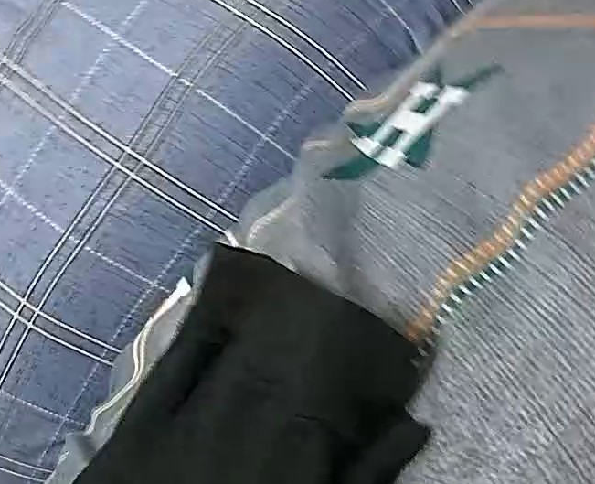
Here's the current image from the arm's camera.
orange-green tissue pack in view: no
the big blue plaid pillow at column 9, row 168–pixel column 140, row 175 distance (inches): 4.8
